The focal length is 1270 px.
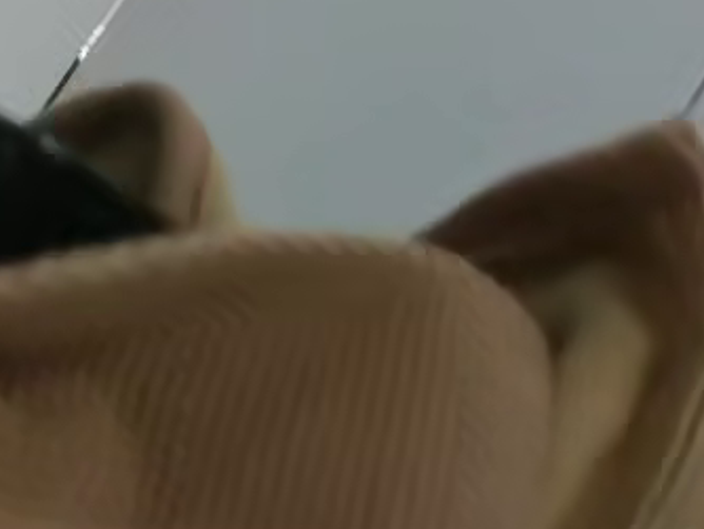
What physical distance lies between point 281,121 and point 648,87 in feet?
0.695

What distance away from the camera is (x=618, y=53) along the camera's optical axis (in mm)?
653

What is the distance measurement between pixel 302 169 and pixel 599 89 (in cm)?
17.0

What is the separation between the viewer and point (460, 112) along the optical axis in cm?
68.3

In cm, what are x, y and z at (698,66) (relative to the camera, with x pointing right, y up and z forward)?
(16.9, 9.6, 62.9)

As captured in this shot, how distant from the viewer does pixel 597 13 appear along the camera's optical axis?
2.195ft

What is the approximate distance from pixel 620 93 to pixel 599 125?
2.0 cm

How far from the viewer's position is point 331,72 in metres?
0.734

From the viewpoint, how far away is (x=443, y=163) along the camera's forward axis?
2.214 ft

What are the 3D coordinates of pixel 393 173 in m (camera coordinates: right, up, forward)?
(0.022, 0.049, 0.686)

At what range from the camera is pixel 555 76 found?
665 mm

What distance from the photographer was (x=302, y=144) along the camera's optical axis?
0.722 metres

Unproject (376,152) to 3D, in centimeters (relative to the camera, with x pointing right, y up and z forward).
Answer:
(1.3, 6.1, 69.7)

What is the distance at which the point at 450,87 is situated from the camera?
693mm

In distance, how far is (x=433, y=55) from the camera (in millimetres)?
707
